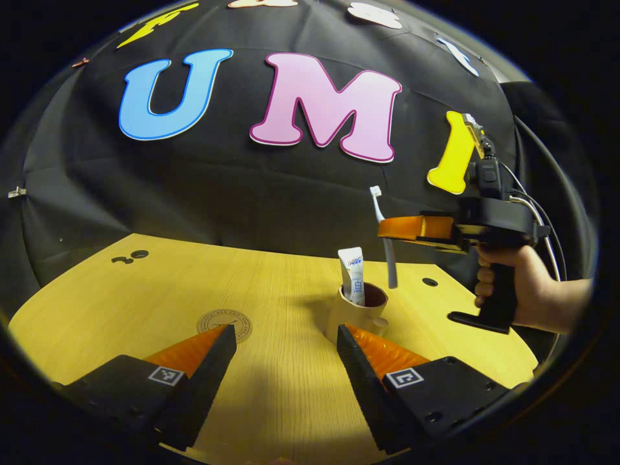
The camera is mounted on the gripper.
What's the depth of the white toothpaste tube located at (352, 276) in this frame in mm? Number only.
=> 279
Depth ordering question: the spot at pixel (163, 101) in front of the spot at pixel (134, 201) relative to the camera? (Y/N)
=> Y
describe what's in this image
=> A wrist-camera view of a light wood table with a cup holding a white tube, while a hand-held gripper on the right holds a toothbrush near the cup in front of a black backdrop with colorful letters.
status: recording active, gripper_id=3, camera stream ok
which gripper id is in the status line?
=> 3
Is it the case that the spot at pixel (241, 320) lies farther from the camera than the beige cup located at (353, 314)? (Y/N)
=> Y
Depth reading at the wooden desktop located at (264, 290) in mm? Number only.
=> 417
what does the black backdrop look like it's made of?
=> Fabric or similar sheet material
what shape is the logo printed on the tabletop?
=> Round, a circle
